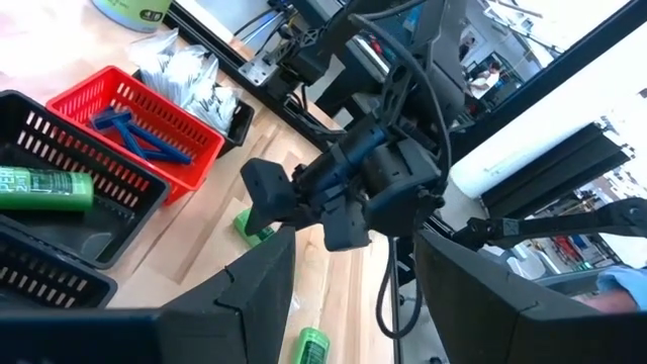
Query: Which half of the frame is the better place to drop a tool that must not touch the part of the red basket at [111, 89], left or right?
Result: right
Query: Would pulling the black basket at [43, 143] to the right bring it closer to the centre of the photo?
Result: yes
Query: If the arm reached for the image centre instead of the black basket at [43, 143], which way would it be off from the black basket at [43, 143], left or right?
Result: right
